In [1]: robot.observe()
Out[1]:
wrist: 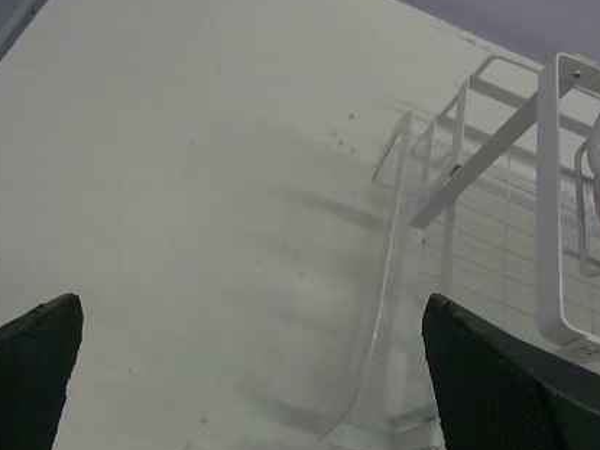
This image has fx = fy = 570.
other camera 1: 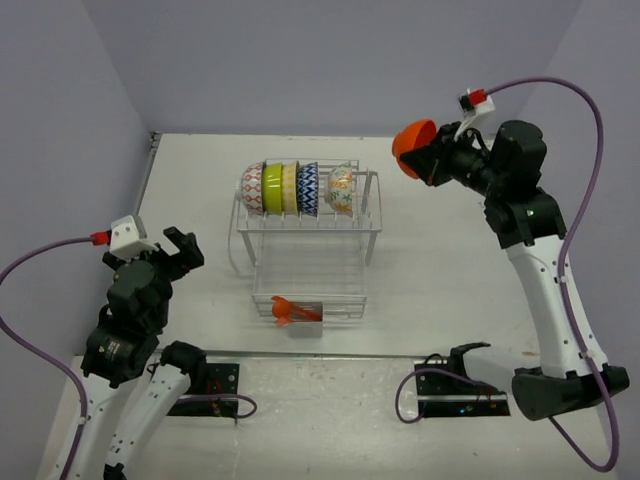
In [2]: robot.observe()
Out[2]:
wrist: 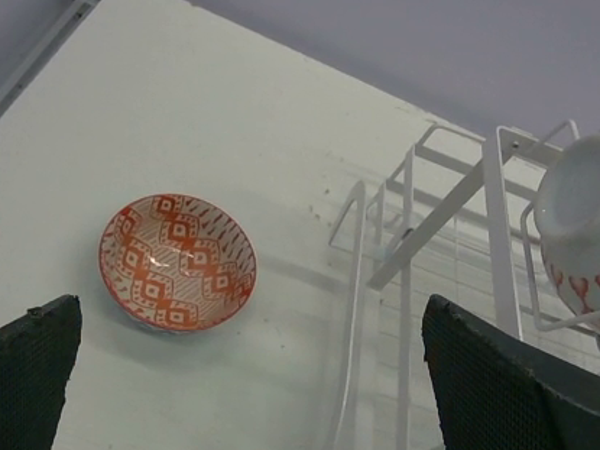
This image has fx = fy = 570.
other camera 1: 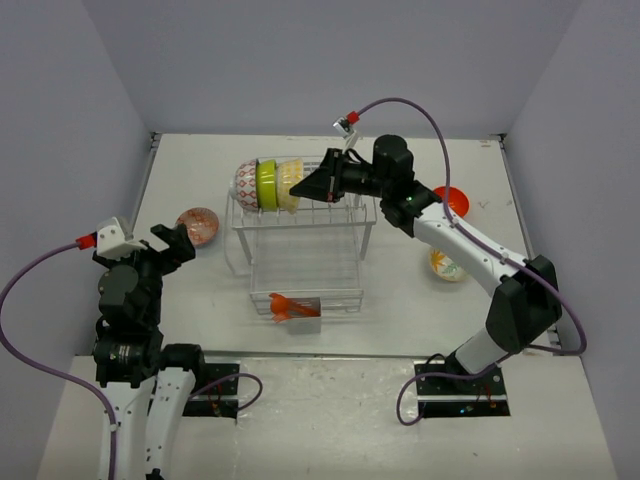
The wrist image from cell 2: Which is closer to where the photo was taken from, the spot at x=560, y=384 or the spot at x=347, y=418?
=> the spot at x=560, y=384
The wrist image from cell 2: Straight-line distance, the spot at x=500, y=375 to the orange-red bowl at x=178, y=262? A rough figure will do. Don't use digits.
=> three hundred eighty-nine millimetres
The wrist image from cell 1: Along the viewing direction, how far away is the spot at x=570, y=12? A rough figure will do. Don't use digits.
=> six hundred sixty-six millimetres
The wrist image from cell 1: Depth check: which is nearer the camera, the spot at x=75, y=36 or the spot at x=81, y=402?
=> the spot at x=81, y=402
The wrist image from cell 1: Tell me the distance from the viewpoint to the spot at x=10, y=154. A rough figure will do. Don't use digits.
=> four hundred thirty-eight millimetres
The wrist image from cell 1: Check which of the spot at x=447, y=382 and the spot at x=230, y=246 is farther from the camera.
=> the spot at x=230, y=246
